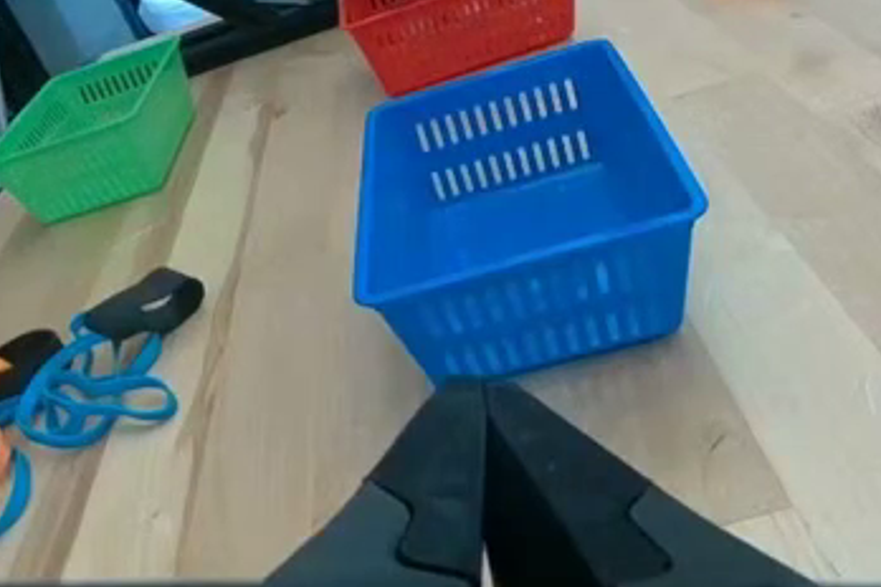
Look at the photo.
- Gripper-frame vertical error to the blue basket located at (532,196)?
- Down: 0.046 m.
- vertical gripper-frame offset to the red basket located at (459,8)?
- Up: 0.029 m.
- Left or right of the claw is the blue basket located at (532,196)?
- Right.
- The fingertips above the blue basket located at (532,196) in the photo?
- No.
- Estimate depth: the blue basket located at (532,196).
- 0.382 m.
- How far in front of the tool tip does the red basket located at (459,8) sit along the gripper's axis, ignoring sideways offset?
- 0.424 m.
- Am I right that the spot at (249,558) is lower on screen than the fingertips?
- Yes.
